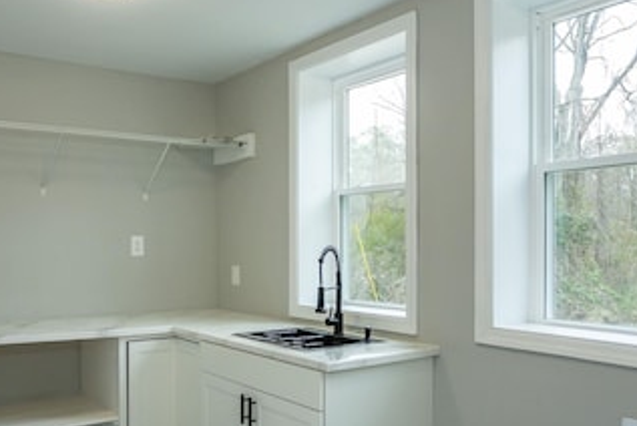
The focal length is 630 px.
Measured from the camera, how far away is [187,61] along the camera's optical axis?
3.62 m

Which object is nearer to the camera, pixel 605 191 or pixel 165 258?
pixel 605 191

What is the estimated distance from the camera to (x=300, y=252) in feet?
11.1

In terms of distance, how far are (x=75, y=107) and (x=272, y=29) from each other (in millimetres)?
1254

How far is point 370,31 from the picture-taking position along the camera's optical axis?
9.76 ft

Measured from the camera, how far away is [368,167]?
332cm

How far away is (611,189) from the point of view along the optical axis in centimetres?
231

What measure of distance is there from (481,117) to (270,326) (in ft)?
4.80

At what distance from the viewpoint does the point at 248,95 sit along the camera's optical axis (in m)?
3.82

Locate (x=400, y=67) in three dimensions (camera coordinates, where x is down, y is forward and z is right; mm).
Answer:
(-694, 3154, 385)

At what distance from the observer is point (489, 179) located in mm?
2431

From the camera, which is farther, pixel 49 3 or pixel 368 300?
pixel 368 300

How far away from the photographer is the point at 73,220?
350 centimetres

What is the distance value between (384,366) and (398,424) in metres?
0.25

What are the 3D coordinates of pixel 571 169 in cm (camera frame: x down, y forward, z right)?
(-15, 240, 91)

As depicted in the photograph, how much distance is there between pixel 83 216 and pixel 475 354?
90.2 inches

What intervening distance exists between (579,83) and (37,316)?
285 centimetres

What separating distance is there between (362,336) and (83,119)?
2.04m

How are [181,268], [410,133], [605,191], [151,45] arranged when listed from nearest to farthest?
[605,191] → [410,133] → [151,45] → [181,268]

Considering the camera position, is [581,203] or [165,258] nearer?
[581,203]

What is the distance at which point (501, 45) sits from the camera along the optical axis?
2.48 metres

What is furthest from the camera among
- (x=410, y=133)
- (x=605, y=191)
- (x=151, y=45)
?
(x=151, y=45)

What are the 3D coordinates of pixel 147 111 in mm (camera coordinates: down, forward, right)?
(-612, 3821, -1046)
